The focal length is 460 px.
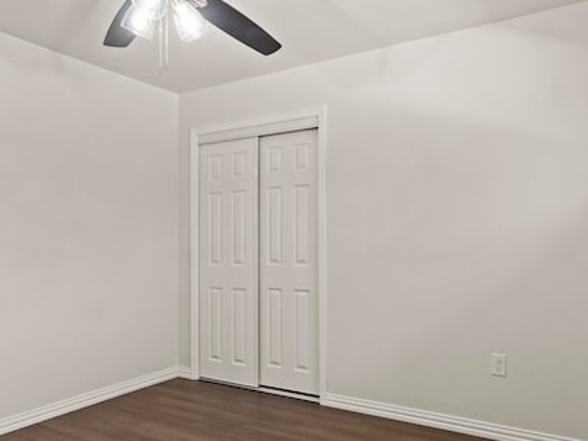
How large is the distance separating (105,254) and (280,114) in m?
1.68

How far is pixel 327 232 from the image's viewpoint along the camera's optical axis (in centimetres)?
330

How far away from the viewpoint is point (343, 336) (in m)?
3.21

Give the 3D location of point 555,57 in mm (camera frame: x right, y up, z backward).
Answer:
(1458, 906, -2528)

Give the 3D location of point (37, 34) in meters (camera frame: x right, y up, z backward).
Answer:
(-1.59, 1.16, -3.01)

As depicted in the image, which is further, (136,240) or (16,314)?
(136,240)

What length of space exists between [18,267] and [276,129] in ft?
6.49

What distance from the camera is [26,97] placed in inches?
123

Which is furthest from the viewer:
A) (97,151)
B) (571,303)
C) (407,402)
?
(97,151)

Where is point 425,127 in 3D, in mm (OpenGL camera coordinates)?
(844, 591, -2935)

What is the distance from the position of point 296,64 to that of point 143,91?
1320 millimetres

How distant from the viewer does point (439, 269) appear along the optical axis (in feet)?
9.34

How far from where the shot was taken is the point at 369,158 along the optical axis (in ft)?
10.3

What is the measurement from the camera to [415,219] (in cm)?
295

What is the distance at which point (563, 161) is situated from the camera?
248 cm

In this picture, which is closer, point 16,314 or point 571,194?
point 571,194

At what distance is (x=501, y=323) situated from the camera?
2633 mm

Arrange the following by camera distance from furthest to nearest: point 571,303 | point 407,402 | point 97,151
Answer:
point 97,151
point 407,402
point 571,303

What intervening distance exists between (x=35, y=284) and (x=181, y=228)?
1.25 meters

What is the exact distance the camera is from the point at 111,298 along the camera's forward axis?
3.56 m

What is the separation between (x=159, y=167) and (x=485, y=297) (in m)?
2.75

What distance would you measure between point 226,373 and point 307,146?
1.95 metres
